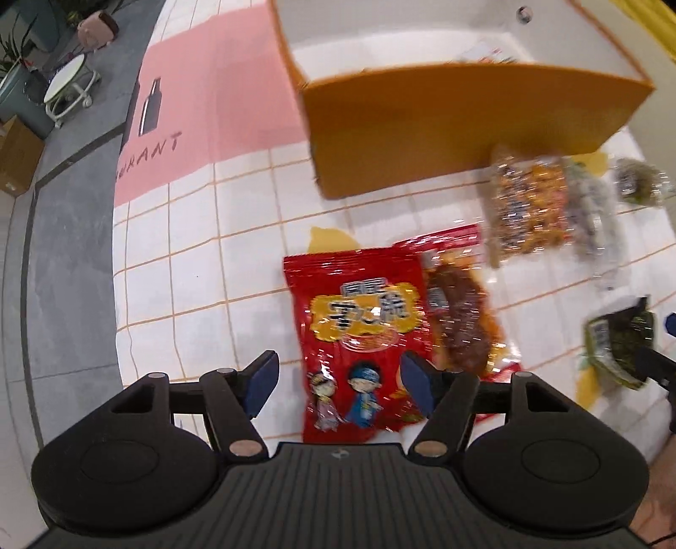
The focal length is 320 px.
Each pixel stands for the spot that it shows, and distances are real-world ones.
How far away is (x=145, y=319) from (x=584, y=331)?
0.352m

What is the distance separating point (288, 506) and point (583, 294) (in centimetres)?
26.1

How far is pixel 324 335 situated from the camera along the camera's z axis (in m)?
0.183

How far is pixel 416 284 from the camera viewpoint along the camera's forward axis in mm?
188

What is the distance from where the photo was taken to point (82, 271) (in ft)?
2.254

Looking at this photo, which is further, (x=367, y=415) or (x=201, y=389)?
(x=367, y=415)

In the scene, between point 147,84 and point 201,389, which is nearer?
point 201,389

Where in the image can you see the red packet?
(363, 338)

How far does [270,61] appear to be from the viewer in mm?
265

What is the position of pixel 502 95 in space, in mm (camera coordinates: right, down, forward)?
(92, -106, 137)

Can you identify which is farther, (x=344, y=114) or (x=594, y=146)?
(x=594, y=146)

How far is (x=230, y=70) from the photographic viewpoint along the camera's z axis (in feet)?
0.877

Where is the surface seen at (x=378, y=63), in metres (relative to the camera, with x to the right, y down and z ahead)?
(0.039, -0.217, 0.256)

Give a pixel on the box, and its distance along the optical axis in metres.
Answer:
(465, 123), 0.161 metres

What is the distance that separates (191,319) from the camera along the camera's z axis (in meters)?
0.213

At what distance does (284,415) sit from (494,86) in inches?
9.36

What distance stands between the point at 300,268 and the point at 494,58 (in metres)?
0.317

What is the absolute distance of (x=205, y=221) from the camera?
229mm

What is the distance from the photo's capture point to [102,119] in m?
0.810
